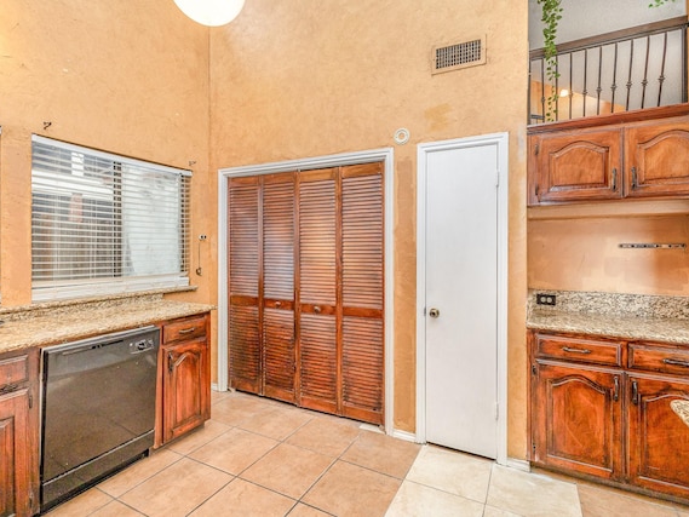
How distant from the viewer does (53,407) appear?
1883 mm

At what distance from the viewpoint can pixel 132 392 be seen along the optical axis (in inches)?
89.3

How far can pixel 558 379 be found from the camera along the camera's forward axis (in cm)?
228

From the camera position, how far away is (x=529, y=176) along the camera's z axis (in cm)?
241

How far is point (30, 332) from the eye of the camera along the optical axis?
1.96 meters

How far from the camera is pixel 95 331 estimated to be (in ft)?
6.73

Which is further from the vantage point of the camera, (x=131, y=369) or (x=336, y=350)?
(x=336, y=350)

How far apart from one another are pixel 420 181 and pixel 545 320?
1274mm

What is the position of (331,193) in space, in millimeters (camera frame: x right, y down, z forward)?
(-112, -543, 3018)

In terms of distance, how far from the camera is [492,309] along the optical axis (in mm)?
2433

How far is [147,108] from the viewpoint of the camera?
3039 millimetres

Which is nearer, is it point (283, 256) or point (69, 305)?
point (69, 305)

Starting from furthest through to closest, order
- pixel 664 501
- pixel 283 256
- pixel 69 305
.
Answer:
1. pixel 283 256
2. pixel 69 305
3. pixel 664 501

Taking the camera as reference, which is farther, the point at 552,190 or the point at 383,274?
the point at 383,274

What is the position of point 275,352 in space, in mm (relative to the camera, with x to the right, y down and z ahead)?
(-634, 866, 3329)

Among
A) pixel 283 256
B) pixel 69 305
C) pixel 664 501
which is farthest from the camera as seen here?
pixel 283 256

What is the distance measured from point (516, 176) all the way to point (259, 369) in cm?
269

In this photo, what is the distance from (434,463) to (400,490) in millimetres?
386

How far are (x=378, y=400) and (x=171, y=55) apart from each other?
3.47 meters

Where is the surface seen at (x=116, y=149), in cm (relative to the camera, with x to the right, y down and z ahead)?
(-178, -85, 282)

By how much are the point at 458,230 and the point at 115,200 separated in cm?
267

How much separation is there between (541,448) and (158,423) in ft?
8.23

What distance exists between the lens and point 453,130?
255 cm
